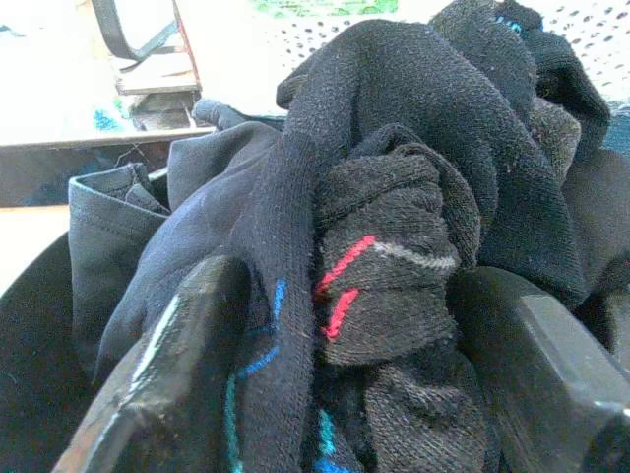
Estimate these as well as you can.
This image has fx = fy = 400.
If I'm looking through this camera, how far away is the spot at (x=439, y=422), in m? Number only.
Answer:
0.073
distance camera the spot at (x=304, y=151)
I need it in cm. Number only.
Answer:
10.0
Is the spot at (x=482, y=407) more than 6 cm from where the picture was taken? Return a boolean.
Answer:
true
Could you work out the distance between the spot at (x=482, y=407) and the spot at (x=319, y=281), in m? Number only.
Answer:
0.041
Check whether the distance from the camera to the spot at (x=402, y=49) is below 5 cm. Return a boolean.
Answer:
false
